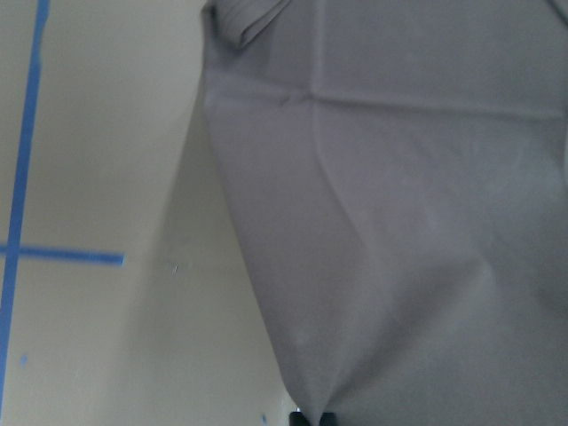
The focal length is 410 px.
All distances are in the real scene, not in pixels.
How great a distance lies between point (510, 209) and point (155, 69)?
35.9 centimetres

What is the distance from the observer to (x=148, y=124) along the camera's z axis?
374mm

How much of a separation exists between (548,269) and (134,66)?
1.408 feet

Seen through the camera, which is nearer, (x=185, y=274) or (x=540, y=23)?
(x=185, y=274)

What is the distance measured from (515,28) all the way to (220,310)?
1.359ft

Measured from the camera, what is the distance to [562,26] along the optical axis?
437mm

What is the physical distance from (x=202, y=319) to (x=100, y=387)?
4.17 inches

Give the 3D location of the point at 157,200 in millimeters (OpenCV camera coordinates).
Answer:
(-115, -14, 376)

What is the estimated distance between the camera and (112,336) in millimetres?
369

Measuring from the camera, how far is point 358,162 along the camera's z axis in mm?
373

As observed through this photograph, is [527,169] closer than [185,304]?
No

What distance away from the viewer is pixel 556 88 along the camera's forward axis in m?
0.429

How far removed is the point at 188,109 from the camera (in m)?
0.377

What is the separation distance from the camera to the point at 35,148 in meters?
0.355

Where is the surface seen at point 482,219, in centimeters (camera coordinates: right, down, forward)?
(18.7, 0.4, 39.1)

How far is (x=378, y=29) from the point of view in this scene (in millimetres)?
397

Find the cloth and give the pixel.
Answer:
(398,222)
